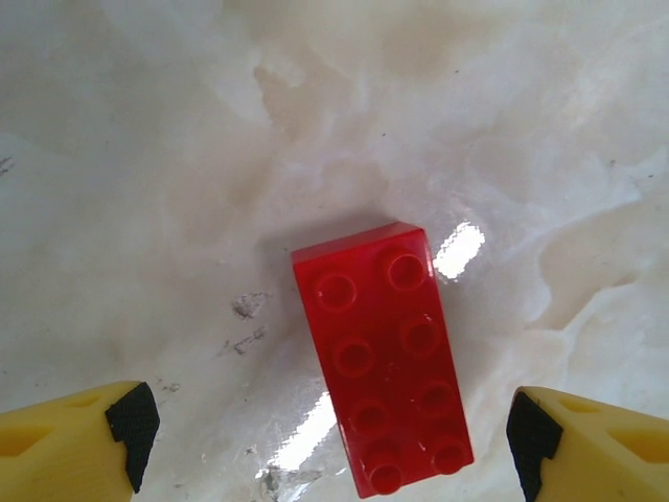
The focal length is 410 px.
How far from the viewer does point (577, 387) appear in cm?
12.7

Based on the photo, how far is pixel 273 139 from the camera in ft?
0.345

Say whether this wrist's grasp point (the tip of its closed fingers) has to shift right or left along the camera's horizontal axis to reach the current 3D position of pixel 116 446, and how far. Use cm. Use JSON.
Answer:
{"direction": "left", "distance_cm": 4.2}

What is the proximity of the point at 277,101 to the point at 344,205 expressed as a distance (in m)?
0.031

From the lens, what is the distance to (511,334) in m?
0.121

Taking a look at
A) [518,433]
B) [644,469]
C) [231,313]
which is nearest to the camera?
[644,469]

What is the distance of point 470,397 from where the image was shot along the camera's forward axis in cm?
12.3

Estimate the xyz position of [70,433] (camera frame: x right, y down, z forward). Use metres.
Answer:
(-0.042, 0.029, 0.067)

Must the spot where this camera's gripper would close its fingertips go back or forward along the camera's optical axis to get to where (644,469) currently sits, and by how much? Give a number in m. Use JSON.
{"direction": "back", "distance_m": 0.035}

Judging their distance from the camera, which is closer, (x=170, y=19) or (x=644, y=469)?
(x=644, y=469)

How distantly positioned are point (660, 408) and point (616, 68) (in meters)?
0.106

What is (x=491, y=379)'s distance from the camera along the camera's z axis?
0.123 metres

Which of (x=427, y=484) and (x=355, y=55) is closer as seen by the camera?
(x=355, y=55)

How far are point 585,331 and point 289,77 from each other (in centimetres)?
11.3

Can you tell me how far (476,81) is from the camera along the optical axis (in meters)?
0.108

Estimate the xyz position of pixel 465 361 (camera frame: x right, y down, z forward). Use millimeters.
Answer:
(41, 31, 121)

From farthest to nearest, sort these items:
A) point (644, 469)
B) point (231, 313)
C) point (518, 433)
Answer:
point (231, 313), point (518, 433), point (644, 469)

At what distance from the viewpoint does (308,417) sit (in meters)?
0.118

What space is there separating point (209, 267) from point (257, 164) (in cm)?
3.0

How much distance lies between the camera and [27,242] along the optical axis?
103 mm

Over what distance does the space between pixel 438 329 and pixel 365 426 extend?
29 mm

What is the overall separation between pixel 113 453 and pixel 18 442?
1.6 cm

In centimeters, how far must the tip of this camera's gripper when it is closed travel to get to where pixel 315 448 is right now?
3.5

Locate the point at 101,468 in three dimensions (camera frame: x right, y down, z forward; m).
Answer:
(-0.041, 0.039, 0.074)

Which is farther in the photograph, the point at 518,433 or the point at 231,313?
the point at 231,313

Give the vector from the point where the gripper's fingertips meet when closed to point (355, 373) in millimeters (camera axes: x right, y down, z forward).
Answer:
(6, -6, 2)

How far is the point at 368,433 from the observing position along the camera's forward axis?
99 millimetres
